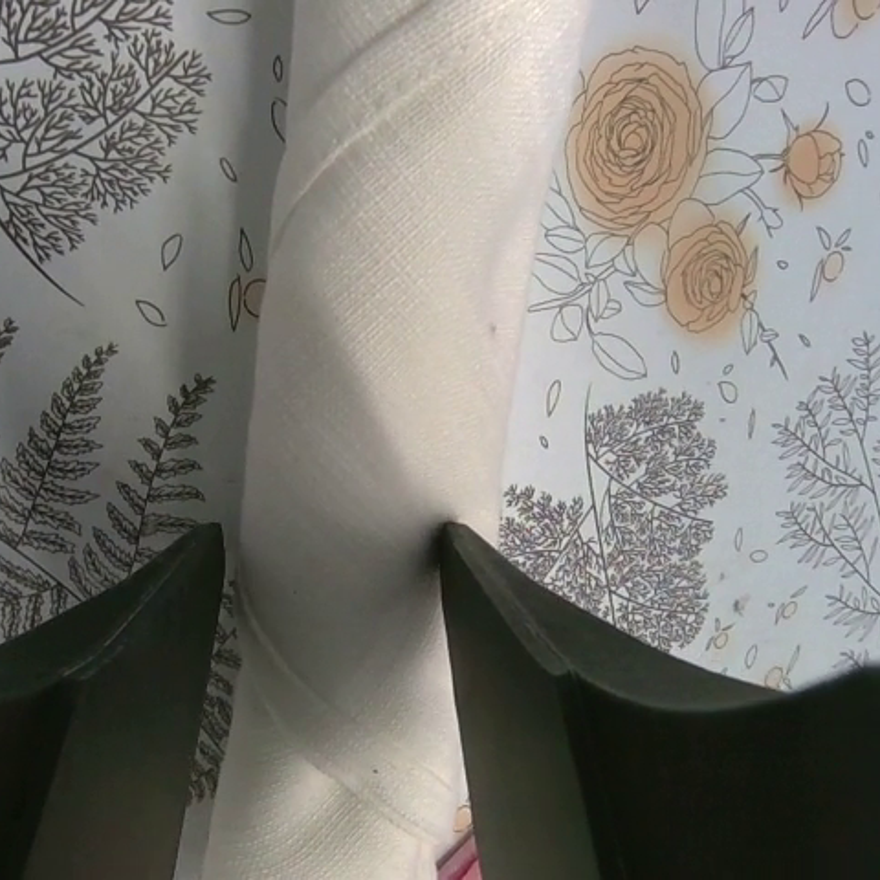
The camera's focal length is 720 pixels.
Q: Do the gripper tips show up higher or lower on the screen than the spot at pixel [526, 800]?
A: Higher.
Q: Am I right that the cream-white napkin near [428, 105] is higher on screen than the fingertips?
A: Yes.
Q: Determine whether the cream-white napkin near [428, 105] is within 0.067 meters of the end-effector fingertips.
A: No.
